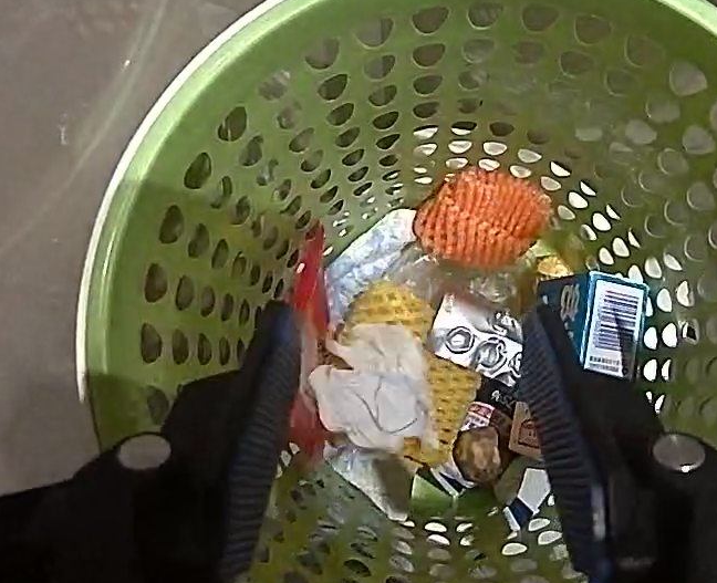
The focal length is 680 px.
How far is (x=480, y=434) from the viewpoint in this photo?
403 mm

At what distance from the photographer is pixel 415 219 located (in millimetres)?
428

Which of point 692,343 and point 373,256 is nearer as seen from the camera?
point 692,343

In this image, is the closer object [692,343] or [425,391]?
[692,343]

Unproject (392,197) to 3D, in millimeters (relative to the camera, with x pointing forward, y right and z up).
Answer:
(414, 21, 57)

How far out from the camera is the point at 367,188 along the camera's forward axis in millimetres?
384

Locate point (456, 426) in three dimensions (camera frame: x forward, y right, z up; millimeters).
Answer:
(403, 57, -82)

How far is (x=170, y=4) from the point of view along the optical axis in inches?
7.60

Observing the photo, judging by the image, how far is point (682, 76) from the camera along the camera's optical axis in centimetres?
22.6

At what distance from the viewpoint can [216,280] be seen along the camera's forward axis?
0.29 metres

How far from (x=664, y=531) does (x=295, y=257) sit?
319mm

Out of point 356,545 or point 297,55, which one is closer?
point 297,55

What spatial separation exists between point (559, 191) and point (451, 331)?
0.10m

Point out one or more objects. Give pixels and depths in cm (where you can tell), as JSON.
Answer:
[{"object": "small blue box", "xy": [598, 323]}, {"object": "orange net", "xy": [484, 219]}, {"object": "crumpled white paper", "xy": [373, 395], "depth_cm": 39.4}]

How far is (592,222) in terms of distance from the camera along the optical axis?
1.223ft

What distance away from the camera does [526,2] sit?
0.23 meters

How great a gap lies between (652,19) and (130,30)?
6.91 inches

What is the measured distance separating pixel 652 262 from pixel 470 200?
0.11m
